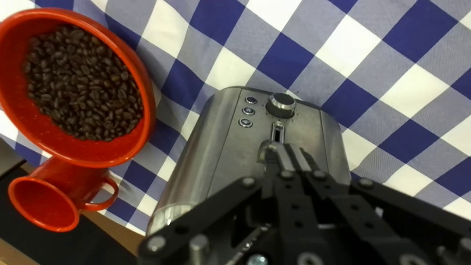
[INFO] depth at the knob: 241 mm.
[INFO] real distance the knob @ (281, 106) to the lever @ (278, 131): 26 mm.
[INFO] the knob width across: 25 mm.
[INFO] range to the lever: 230 mm.
